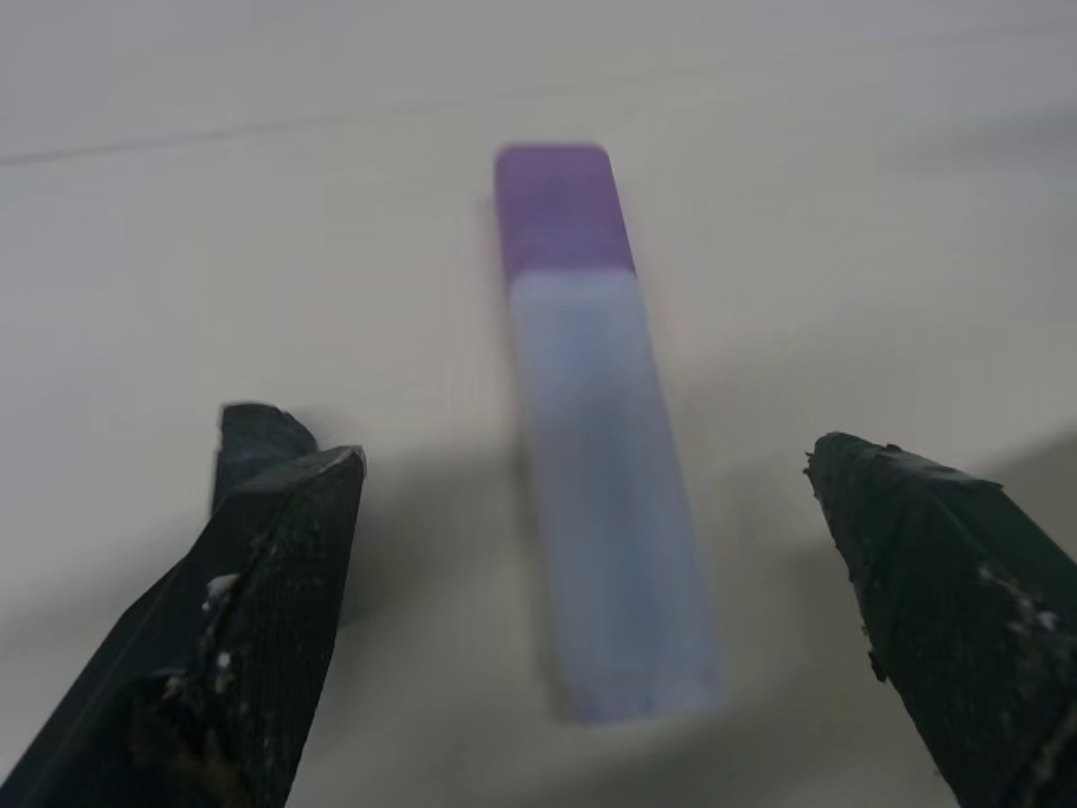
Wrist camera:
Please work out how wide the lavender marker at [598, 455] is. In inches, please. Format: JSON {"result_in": 1.1}
